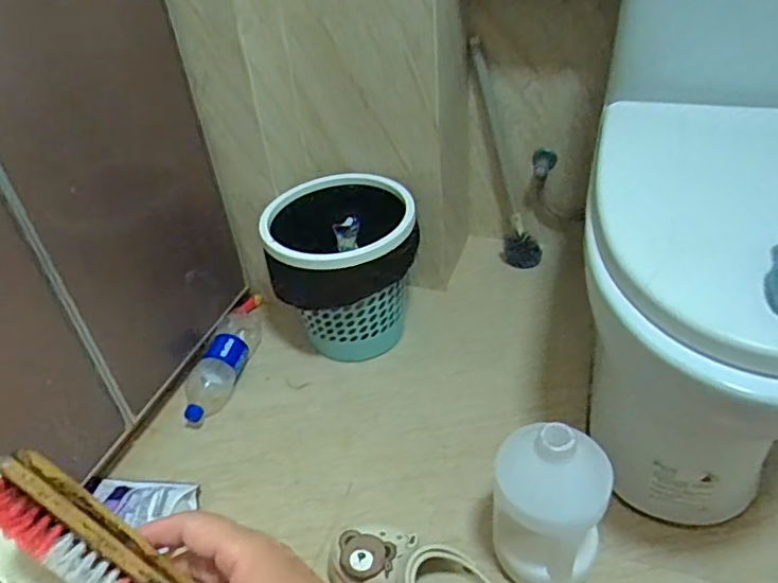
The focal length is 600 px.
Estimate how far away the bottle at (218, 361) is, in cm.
113.5
